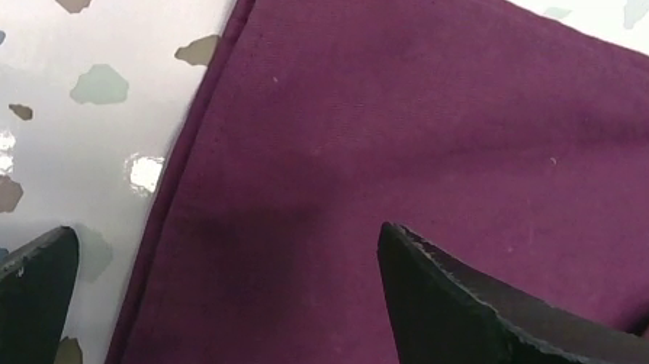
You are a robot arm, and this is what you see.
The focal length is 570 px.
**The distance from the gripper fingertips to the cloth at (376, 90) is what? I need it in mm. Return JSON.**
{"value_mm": 67}

